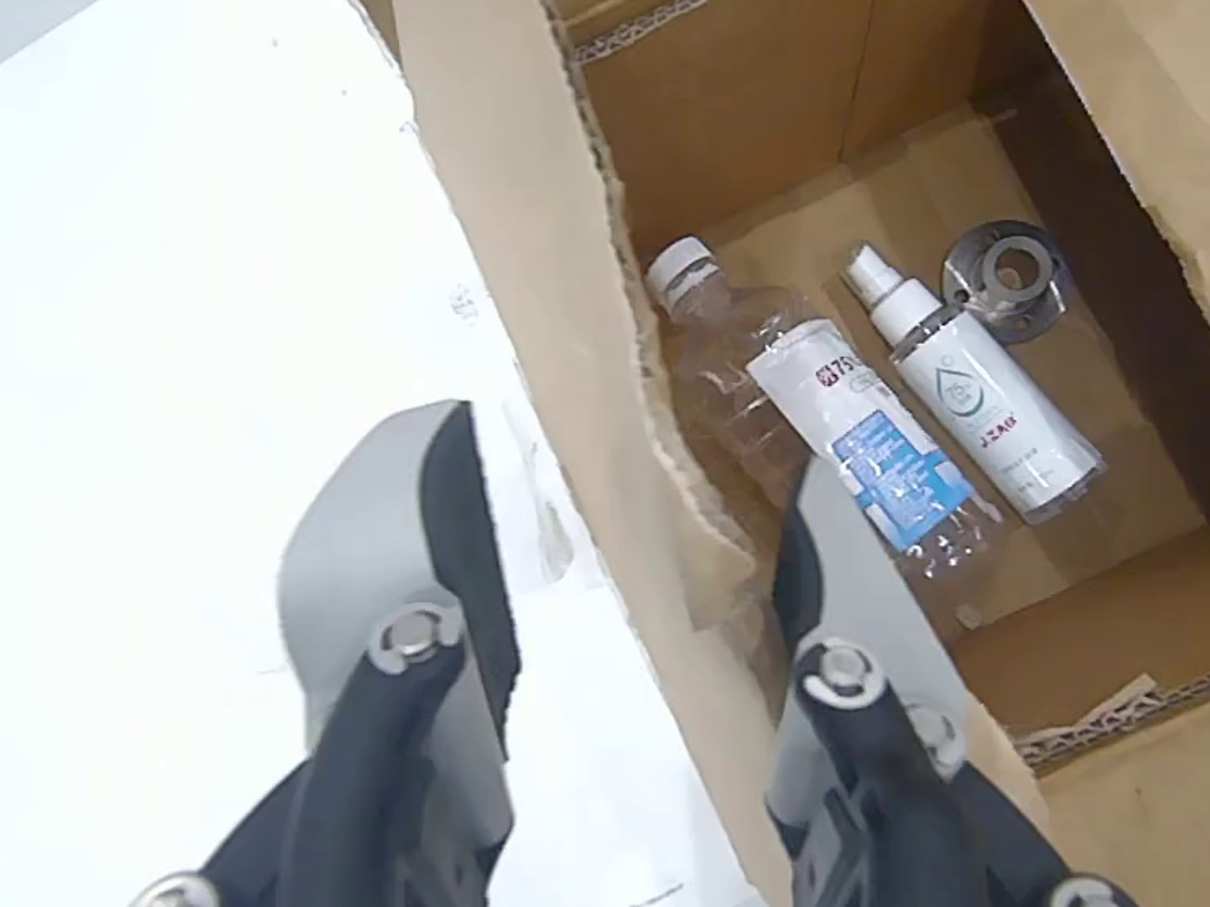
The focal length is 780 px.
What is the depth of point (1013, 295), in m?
0.34
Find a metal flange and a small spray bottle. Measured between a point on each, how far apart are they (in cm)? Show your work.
Metal flange: pixel (1005, 271), depth ≈ 35.1 cm
Small spray bottle: pixel (971, 383), depth ≈ 31.1 cm
Offset across the image ≈ 6.5 cm
Depth offset = 35.1 − 31.1 = 4.0 cm
Distance = √(offset across the image² + depth offset²) = √(6.5² + 4.0²) = 7.6 cm
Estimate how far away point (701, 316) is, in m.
0.32
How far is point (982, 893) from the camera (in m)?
0.07
